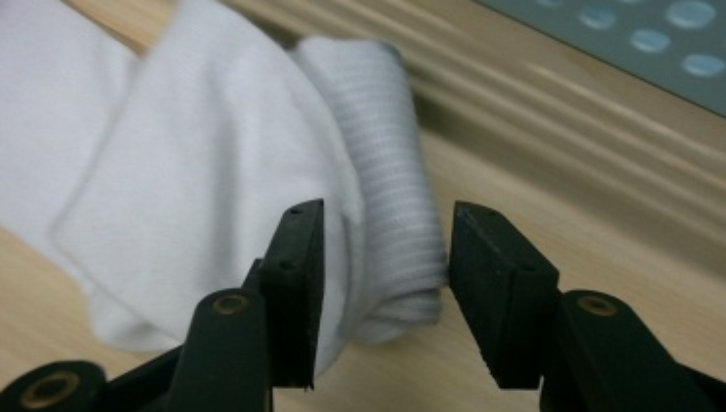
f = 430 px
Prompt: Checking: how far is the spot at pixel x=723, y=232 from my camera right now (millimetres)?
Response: 135 millimetres

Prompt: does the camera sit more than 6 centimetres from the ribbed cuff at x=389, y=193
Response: Yes

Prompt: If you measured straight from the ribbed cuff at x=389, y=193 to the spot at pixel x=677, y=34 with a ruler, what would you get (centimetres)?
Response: 8.3 centimetres

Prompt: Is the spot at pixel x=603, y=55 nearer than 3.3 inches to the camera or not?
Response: No

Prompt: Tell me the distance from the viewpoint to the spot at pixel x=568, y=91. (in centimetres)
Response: 13.9 centimetres

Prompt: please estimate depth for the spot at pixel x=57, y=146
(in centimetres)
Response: 15.1 centimetres

